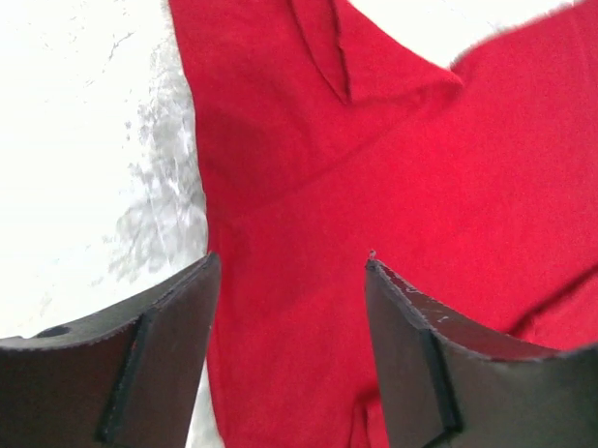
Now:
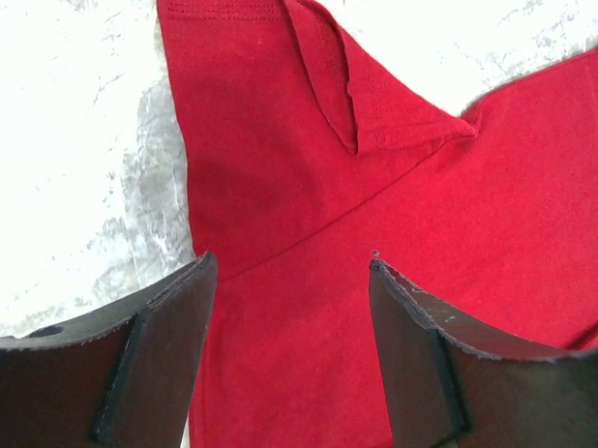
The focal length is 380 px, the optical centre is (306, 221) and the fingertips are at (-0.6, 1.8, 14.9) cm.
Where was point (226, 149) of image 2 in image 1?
[229, 100]
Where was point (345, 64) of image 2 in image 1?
[336, 18]
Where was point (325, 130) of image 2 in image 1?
[319, 81]
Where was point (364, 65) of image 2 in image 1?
[353, 19]
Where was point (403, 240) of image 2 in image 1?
[397, 186]
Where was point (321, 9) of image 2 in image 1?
out of view
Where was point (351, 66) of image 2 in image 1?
[341, 20]
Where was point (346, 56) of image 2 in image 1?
[336, 11]
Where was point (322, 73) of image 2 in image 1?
[315, 27]
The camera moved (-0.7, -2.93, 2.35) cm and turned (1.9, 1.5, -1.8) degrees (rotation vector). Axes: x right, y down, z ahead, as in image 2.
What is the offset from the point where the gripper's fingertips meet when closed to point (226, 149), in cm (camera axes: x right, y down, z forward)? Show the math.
Match in image 1: (229, 100)
Lens distortion: small
Without the rotation = (229, 100) rotated by (-1.9, -1.5, 1.8) degrees = (223, 111)
Shift in y = 111 - 149 = -38 px
Pixels from centre = 111 - 221 = -110 px
Depth = (focal length * move down - pixels from centre * move ahead) / shift = (380 * (-2.93) - (-110) * 2.35) / (-38) = (-1113.4 - (-258.5)) / (-38) = -854.9 / (-38) = 22.5 cm
Right of the camera = (x - centre x) * depth / focal length = (226 - 306) * 22.5 / 380 = -4.7 cm
Down from the camera = (y - centre y) * depth / focal length = (149 - 221) * 22.5 / 380 = -4.3 cm
Offset = (right, down, depth) - fingertips = (-4.7, -4.3, 22.5) - (-0.6, 1.8, 14.9) = (-4.1, -6.1, 7.6) cm
If I closed now, would that point be between the fingertips? no
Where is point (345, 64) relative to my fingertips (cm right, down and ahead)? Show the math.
Match in image 1: (336, 18)
Lens distortion: small
Without the rotation = (336, 18) rotated by (-1.9, -1.5, 1.8) degrees = (332, 35)
Shift in y = 35 - 64 = -29 px
Pixels from centre = 35 - 221 = -186 px
Depth = (focal length * move down - pixels from centre * move ahead) / shift = (380 * (-2.93) - (-186) * 2.35) / (-29) = (-1113.4 - (-437.1)) / (-29) = -676.3 / (-29) = 23.3 cm
Right of the camera = (x - centre x) * depth / focal length = (345 - 306) * 23.3 / 380 = 2.4 cm
Down from the camera = (y - centre y) * depth / focal length = (64 - 221) * 23.3 / 380 = -9.6 cm
Offset = (right, down, depth) - fingertips = (2.4, -9.6, 23.3) - (-0.6, 1.8, 14.9) = (3.0, -11.4, 8.4) cm
If I closed now, would that point be between the fingertips? no
